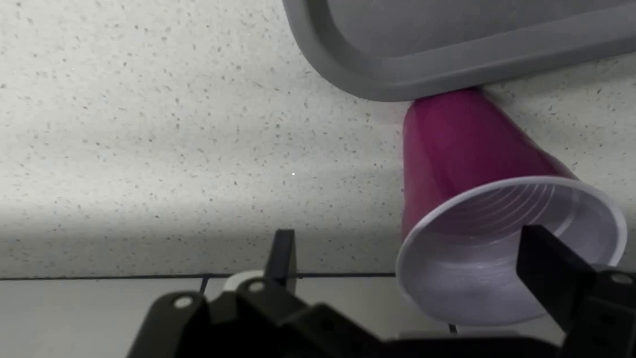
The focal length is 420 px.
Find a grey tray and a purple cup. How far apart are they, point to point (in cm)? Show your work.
Grey tray: at (400, 48), depth ~ 23.4 cm
Purple cup: at (463, 242), depth ~ 21.5 cm
Offset in the image plane ~ 11.1 cm
Depth offset = 23.4 - 21.5 = 1.9 cm
Straight-line distance = sqrt(offset in the image plane**2 + depth offset**2) = sqrt(11.1**2 + 1.9**2) = 11.3 cm
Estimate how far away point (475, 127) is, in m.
0.197
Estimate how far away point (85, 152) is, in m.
0.283
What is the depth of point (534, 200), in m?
0.197
